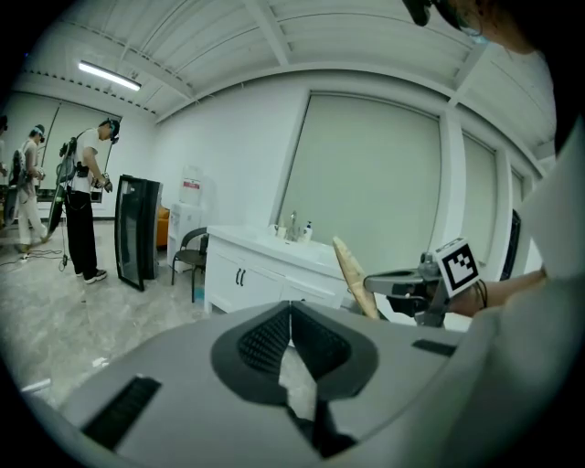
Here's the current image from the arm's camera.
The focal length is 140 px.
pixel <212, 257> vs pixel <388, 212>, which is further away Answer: pixel <388, 212>
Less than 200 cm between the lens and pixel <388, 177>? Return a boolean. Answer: true
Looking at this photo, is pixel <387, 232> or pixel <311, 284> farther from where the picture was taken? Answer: pixel <387, 232>
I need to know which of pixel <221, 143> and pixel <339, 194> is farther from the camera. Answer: pixel <221, 143>
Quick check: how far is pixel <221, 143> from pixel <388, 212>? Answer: 209.7 cm
